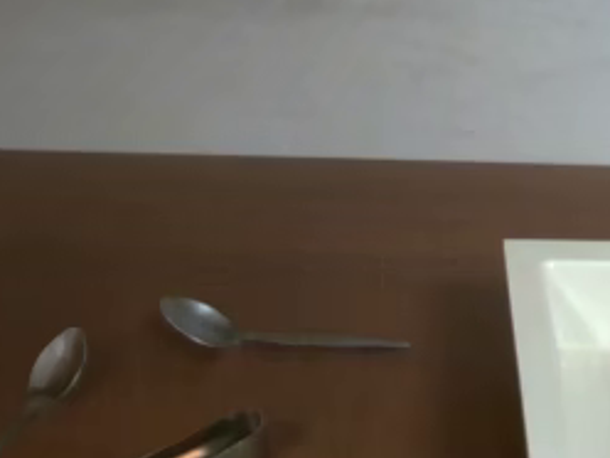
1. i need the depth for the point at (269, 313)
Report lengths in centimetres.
45.5
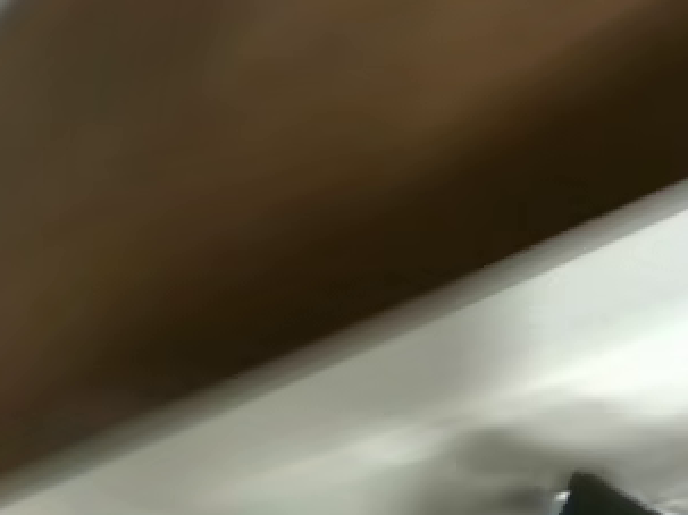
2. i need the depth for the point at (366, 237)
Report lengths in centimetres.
22.3
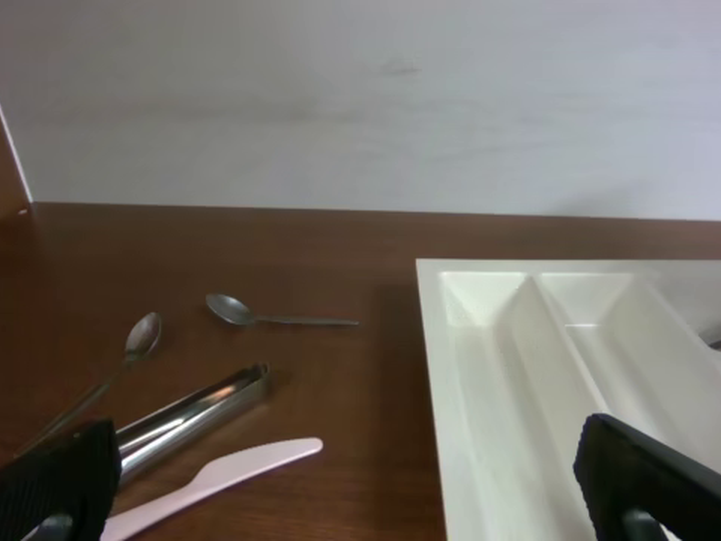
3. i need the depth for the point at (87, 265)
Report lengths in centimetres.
52.3
